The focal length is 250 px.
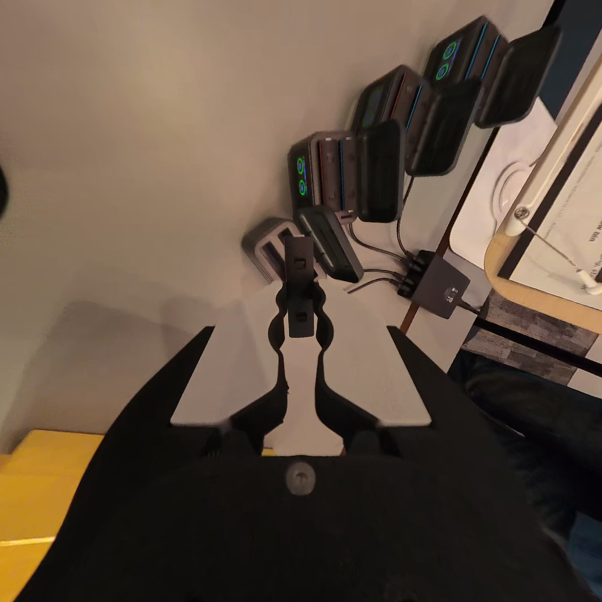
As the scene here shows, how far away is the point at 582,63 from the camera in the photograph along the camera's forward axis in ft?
1.191

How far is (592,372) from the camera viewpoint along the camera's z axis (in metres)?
1.012

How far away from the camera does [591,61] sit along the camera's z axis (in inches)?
14.51

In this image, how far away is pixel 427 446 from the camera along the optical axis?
0.191 feet

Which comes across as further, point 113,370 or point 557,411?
point 557,411

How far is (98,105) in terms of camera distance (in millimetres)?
183

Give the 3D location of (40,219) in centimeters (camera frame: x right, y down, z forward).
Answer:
(-19.6, -6.1, 19.0)

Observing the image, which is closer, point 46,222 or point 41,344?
point 46,222

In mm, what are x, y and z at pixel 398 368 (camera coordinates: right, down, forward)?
(30, 21, 78)

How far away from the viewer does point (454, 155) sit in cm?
21.5

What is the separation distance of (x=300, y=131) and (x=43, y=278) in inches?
10.03

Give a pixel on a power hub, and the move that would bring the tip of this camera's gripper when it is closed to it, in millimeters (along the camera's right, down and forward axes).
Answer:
(436,286), offset (190, -11, 210)

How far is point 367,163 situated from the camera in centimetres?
22.8

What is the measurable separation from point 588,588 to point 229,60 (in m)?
1.024

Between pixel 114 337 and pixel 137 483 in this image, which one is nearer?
pixel 137 483

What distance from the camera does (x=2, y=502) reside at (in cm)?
17.0

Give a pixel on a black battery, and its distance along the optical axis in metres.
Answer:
(298, 260), 0.131 metres

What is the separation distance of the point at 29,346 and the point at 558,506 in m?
0.947

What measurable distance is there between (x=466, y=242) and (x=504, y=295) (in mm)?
151
